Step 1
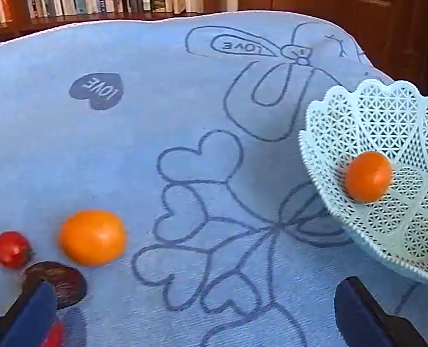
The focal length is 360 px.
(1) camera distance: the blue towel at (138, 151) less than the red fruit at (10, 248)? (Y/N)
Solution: N
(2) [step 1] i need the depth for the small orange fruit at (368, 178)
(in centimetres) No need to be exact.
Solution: 25
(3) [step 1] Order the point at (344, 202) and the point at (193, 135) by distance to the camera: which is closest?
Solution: point at (344, 202)
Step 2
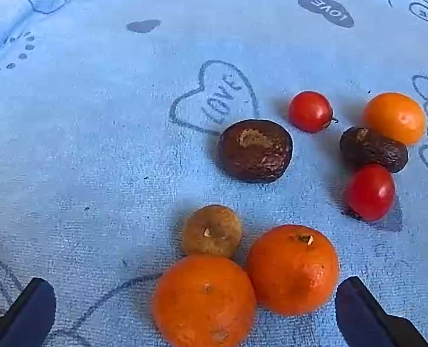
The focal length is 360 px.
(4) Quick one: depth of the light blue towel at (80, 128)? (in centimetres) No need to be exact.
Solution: 21
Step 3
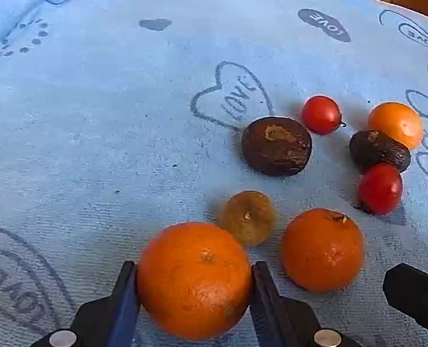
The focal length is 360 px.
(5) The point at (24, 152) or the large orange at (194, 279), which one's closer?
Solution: large orange at (194, 279)
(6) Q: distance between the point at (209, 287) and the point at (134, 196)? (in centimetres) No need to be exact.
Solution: 8
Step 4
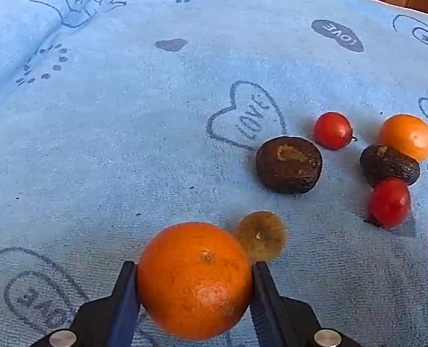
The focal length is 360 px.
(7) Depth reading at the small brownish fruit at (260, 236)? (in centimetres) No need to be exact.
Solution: 16
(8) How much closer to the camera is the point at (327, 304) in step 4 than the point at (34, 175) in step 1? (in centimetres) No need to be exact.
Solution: 12
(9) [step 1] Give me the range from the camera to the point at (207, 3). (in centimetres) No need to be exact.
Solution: 109
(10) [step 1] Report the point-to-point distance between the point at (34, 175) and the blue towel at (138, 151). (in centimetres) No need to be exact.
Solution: 9
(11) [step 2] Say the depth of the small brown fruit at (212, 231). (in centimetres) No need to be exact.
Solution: 15
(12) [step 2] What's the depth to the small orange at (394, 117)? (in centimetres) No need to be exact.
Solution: 21
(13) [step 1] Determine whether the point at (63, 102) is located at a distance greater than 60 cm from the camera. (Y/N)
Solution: N
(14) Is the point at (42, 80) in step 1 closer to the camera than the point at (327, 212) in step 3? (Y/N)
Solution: N
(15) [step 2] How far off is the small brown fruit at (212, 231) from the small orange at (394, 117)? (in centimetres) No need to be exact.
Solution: 14
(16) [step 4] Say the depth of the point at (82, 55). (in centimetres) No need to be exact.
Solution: 29
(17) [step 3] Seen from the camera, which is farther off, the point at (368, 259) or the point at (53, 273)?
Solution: point at (368, 259)
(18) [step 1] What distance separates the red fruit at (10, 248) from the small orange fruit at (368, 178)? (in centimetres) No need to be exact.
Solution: 26
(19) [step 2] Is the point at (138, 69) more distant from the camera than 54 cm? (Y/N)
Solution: N
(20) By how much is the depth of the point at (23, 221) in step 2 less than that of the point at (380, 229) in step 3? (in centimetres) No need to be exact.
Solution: 3
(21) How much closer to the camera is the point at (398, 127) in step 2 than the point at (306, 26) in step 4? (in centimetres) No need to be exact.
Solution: 19
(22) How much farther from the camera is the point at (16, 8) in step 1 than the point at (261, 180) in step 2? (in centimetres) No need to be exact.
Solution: 100
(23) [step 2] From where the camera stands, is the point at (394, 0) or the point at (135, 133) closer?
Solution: point at (135, 133)
